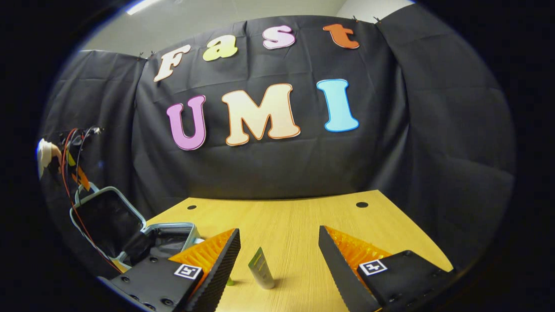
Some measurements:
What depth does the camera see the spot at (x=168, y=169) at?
82.8 centimeters
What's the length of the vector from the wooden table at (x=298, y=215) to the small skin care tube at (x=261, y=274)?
40.1 centimeters
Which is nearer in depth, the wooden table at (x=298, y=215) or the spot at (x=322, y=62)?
the wooden table at (x=298, y=215)
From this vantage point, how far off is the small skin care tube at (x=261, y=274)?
22.0 centimeters
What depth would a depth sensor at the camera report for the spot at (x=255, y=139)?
77.3 centimeters
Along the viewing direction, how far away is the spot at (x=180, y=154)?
81.0 centimeters
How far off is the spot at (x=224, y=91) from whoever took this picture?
79.0 centimeters
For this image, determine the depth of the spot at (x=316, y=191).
76.3 centimeters
